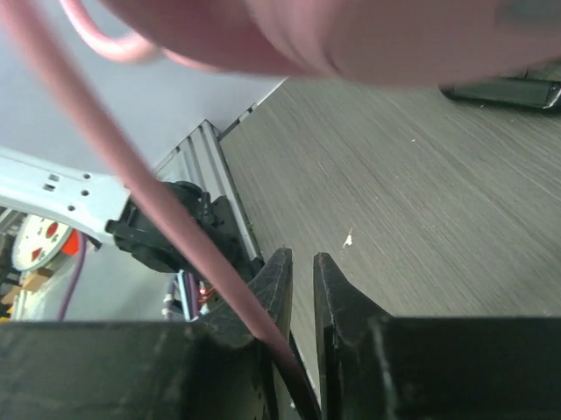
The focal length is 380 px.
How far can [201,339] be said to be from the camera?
0.040 metres

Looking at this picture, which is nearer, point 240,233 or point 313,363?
point 313,363

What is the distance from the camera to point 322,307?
0.305 ft

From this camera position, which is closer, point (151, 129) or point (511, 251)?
point (511, 251)

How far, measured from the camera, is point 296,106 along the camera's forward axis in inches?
21.80

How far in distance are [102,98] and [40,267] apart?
39.9cm

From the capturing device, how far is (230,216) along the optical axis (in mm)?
515

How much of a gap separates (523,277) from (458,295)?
1.99 inches

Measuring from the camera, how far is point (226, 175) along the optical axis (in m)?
0.578

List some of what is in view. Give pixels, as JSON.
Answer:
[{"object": "pink cable", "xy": [143, 192]}, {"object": "headset", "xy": [379, 35]}]

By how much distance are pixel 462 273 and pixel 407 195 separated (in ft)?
0.322

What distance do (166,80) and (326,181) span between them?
35.0 cm

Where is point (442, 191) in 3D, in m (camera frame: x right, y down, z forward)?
(0.153, -0.018, 0.349)

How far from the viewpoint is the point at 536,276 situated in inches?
10.56

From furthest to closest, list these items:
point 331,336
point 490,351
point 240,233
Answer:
point 240,233
point 331,336
point 490,351

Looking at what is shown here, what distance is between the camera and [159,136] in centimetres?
69.9

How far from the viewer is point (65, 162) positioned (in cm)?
66.2

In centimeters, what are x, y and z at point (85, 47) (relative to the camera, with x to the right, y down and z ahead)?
(-27.7, -23.2, 56.1)
